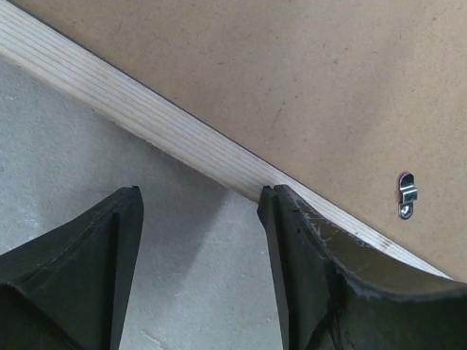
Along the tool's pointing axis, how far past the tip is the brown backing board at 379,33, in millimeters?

56 millimeters

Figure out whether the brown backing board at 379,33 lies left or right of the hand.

Right

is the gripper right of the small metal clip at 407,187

No

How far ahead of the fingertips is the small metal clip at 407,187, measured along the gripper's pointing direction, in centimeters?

2.0 centimeters

